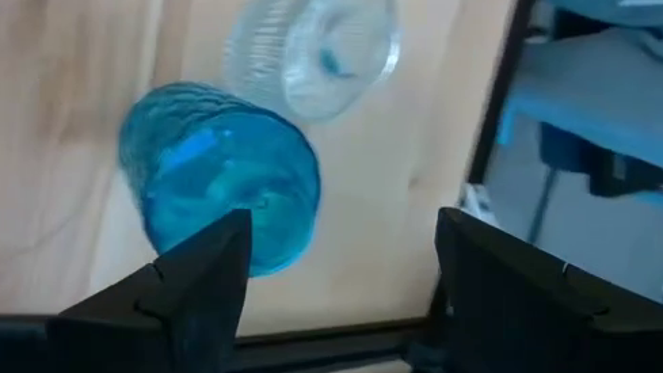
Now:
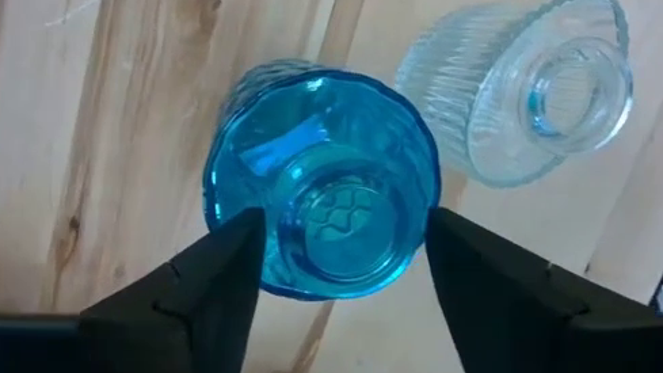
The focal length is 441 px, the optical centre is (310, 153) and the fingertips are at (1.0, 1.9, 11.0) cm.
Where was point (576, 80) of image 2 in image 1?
[358, 33]
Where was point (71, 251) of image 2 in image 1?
out of view
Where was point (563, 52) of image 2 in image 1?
[344, 10]
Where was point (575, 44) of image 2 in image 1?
[352, 4]
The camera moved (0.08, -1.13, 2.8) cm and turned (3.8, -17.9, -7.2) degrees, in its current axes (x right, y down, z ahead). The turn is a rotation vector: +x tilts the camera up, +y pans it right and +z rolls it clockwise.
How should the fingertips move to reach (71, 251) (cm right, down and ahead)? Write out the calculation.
Match in image 1: out of view, so can't triangulate
Depth ≈ 19.1 cm
Right of the camera ≈ -10.5 cm
Down from the camera ≈ 4.3 cm
Offset = (right, down, depth) - fingertips = (-10.5, 4.3, 19.1) - (1.0, 1.9, 11.0) = (-11.5, 2.4, 8.1) cm
Between the fingers? no
